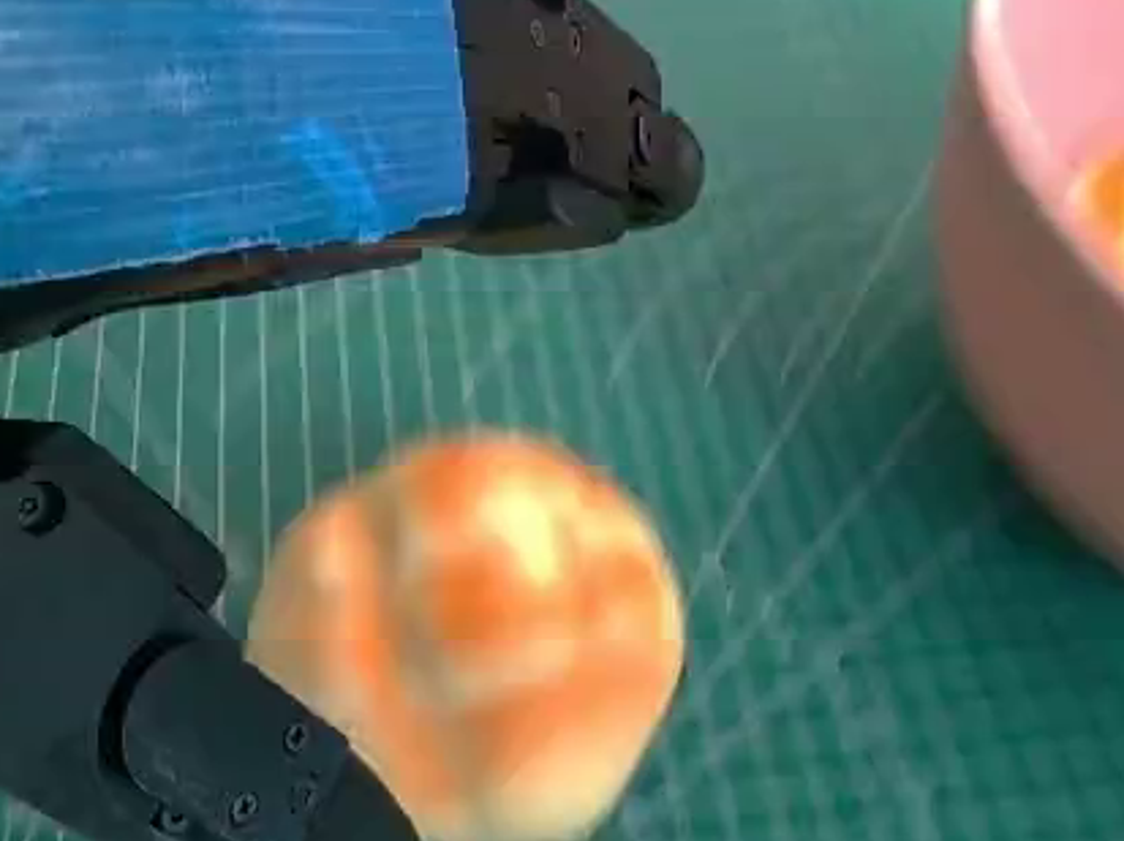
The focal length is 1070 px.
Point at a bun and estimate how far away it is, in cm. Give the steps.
Location: (472, 638)
Edges: (351, 480), (629, 779)
Size in pixels = √((629 − 351)² + (779 − 480)²) = 408 px
True size ≈ 6.6 cm
Depth = focal length × true size ÷ size in pixels = 1070 × 6.6 ÷ 408 = 17.3 cm
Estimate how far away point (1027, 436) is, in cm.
20.1
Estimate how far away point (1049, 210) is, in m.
0.170
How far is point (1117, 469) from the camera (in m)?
0.183
